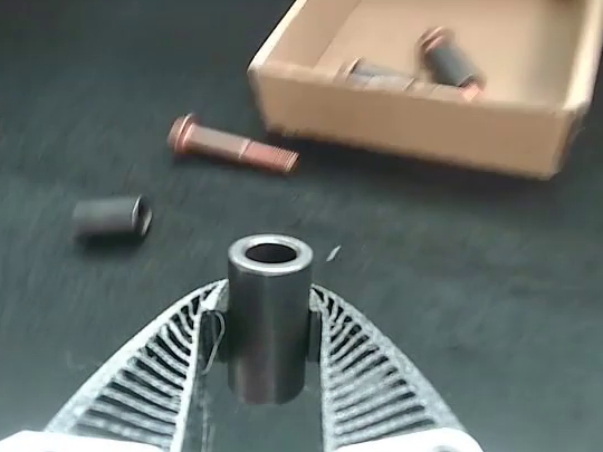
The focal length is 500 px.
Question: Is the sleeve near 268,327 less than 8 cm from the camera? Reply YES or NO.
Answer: NO

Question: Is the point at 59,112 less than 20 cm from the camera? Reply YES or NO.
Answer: NO

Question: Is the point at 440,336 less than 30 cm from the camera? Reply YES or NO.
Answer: YES

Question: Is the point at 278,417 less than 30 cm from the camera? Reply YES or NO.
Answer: YES

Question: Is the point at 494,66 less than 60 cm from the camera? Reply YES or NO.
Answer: YES

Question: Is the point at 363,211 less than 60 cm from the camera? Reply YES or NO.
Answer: YES

